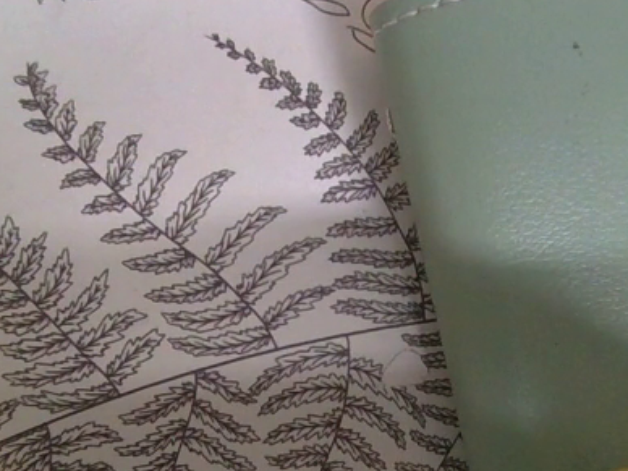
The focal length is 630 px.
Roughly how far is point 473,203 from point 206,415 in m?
0.051

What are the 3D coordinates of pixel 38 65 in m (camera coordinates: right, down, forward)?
(-0.042, -0.026, 0.096)

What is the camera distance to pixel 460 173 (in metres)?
0.090

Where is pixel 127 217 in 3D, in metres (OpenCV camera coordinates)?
(-0.028, -0.003, 0.097)

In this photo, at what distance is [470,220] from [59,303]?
0.203 ft

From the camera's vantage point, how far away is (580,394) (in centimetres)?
8.8

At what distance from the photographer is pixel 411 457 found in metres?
0.101

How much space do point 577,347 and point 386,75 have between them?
4.8 cm

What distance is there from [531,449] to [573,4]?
0.064 m

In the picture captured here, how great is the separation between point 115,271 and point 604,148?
7.4cm

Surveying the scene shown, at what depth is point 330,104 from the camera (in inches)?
4.04

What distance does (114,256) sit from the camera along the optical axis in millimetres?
96

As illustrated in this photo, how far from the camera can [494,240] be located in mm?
88

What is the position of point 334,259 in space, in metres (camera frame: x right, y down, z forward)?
(0.003, 0.004, 0.101)

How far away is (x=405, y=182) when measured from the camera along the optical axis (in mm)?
96

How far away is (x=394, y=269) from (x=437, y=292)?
0.011m

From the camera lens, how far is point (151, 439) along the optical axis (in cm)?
9.5

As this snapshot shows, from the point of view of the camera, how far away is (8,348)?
9.3 cm
